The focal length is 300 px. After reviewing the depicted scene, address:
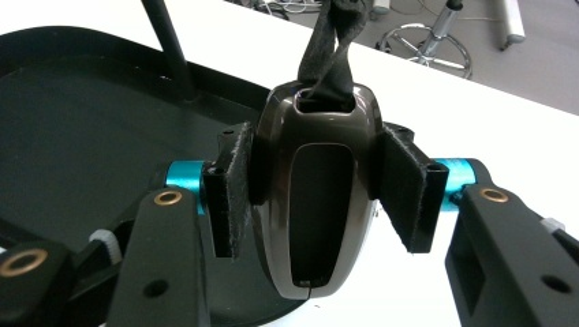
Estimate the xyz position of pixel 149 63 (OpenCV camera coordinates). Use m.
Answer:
(-0.109, -0.078, 0.231)

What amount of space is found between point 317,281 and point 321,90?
66 millimetres

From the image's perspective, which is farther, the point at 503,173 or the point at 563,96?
the point at 563,96

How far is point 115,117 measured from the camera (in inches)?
8.82

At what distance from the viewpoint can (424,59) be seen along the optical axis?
1064 millimetres

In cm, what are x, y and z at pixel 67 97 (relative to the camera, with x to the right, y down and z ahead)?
(-17.3, -5.1, 23.0)

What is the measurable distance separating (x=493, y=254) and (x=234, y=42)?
0.935 ft

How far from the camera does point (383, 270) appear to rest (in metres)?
0.186

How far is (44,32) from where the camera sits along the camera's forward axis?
0.746ft

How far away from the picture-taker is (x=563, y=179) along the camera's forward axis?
22.7cm

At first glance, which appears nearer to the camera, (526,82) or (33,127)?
(33,127)

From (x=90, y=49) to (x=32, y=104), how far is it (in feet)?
0.198

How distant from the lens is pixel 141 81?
9.39 inches

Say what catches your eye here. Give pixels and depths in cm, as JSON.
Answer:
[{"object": "black tray", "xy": [82, 123], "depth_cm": 22.0}, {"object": "key fob", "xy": [317, 205], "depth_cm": 8.8}]

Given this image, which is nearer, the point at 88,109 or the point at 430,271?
the point at 430,271

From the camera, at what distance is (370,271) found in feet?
0.607

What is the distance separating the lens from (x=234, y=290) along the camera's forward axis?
0.173 metres
